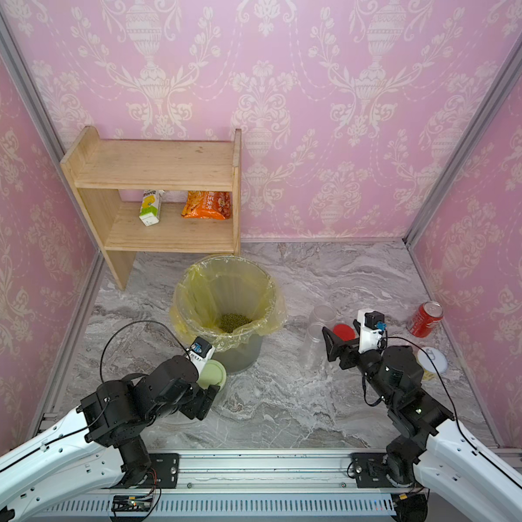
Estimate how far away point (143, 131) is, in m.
0.936
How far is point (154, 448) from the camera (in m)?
0.790
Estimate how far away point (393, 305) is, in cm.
105.1
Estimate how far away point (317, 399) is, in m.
0.857
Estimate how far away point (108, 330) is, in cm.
99.5
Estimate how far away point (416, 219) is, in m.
1.194
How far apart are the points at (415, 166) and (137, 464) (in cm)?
111.3
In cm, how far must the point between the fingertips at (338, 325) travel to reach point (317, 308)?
11.5
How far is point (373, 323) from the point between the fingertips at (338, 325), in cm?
14.5
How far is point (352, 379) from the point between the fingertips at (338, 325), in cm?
20.6
